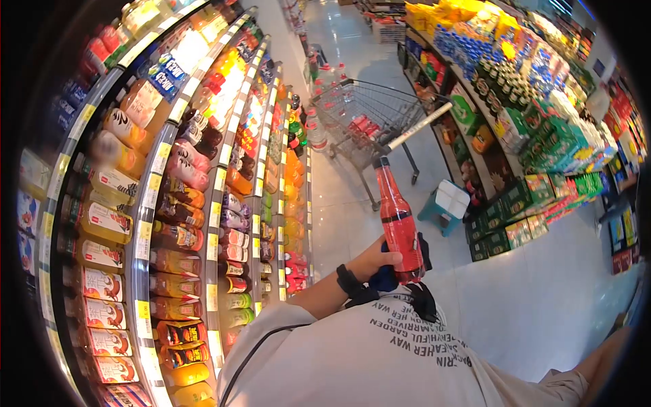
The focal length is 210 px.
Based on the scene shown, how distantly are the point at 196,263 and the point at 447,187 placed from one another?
4.714 ft

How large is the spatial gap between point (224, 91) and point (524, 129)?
54.37 inches

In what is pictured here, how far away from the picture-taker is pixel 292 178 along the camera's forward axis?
1.454 meters

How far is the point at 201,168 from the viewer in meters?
0.591

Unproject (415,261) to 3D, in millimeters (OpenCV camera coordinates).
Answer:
(138, 93, 336)

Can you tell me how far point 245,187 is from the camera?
0.866 metres

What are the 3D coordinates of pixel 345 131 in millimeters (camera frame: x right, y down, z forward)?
(72, -556, 1442)

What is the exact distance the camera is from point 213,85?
630 millimetres

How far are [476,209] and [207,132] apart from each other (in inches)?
64.75

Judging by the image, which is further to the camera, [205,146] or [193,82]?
[205,146]

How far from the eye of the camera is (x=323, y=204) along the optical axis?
183.2cm

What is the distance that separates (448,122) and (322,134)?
1.151 meters

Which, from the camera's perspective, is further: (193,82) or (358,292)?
(193,82)

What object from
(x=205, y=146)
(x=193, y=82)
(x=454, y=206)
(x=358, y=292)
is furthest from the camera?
(x=454, y=206)

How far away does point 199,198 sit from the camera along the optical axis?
563 mm

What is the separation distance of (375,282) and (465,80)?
1360 millimetres

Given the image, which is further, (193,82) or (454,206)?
(454,206)

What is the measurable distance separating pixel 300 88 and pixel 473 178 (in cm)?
160.0

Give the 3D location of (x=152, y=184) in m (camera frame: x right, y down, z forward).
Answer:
(-0.425, -0.055, 0.341)

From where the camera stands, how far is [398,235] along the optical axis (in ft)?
1.105

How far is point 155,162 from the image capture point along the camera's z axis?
0.355 metres

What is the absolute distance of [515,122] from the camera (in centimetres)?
64.1

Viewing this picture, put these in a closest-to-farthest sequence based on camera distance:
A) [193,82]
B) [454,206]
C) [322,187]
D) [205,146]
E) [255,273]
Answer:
[193,82]
[205,146]
[255,273]
[454,206]
[322,187]
